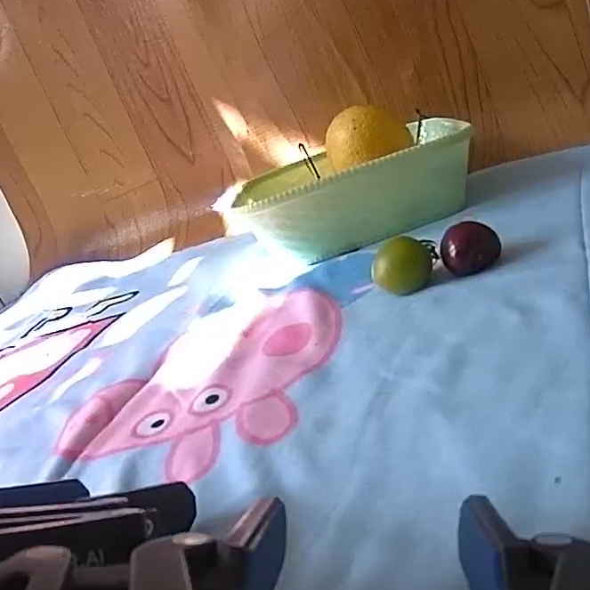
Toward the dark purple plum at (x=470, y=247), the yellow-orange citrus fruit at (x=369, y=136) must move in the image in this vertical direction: down.
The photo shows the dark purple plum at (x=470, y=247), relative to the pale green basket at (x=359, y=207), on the right.
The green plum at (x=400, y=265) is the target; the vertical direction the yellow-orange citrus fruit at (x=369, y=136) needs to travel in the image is down.
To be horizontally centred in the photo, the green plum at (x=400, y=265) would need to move left.
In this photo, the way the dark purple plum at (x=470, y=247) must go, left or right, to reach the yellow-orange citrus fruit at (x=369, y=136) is left.
